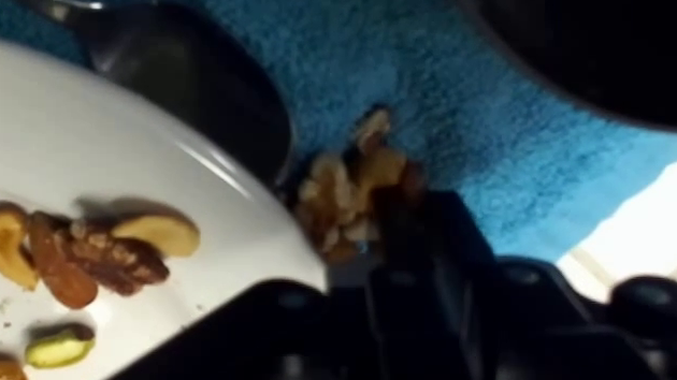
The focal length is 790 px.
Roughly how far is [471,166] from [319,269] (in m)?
0.041

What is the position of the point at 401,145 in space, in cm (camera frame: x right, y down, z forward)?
(1.4, -1.0, 17.3)

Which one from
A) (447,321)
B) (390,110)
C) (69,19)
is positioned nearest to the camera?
(447,321)

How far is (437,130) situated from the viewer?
0.172m

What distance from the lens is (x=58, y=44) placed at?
15.1 centimetres

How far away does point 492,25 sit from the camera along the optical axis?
0.401 feet

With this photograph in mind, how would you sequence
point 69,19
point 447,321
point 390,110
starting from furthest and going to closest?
point 390,110 > point 69,19 > point 447,321

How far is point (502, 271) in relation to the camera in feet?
0.430

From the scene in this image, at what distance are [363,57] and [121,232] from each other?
61 millimetres

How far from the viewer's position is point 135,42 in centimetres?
15.2

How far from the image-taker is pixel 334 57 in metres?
0.160

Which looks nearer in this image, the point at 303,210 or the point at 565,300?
the point at 565,300

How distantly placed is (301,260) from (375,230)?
0.68 inches

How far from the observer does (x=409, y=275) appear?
0.128 metres

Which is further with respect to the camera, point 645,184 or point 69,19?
point 645,184

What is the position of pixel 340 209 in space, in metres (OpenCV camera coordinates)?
(0.000, 0.004, 0.169)

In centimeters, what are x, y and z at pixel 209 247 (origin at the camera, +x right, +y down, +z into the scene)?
(-2.7, 1.2, 16.4)

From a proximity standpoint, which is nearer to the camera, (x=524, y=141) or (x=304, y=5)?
(x=304, y=5)

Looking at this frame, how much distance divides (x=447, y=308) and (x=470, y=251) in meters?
0.021

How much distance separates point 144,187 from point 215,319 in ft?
0.160

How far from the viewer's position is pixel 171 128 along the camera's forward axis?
0.145 metres

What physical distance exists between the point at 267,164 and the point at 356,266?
0.093ft

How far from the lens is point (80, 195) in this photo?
0.156 m
